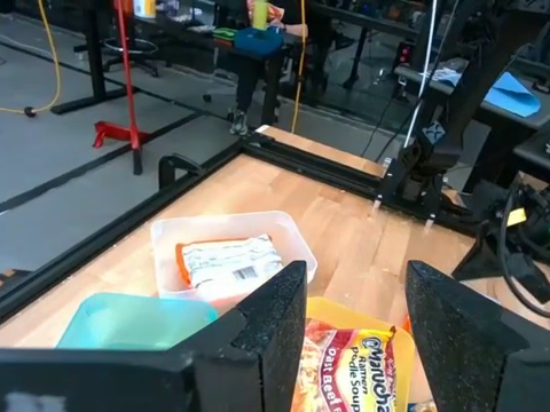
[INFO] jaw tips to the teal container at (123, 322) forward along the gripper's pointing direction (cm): 22
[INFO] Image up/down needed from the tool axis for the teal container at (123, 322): down
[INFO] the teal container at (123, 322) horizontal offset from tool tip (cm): left by 22
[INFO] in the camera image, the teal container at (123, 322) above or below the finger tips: below
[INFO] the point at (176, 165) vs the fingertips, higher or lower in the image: higher
